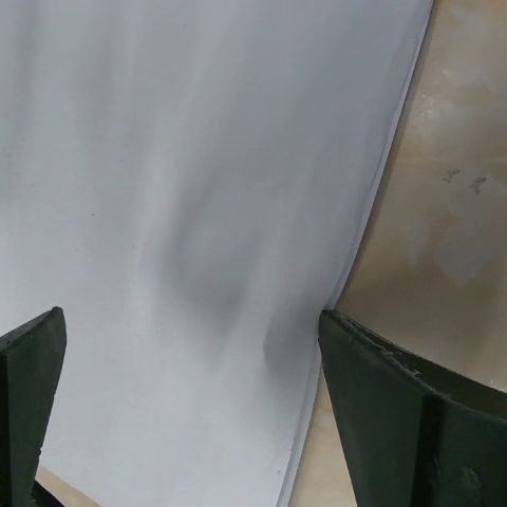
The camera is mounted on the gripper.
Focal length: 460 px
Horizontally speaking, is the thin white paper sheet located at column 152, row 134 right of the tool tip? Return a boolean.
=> False
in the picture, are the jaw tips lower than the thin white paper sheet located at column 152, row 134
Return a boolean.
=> True.
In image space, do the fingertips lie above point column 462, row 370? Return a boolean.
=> True.
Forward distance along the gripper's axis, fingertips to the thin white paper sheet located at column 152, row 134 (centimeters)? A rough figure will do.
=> Approx. 5 cm.
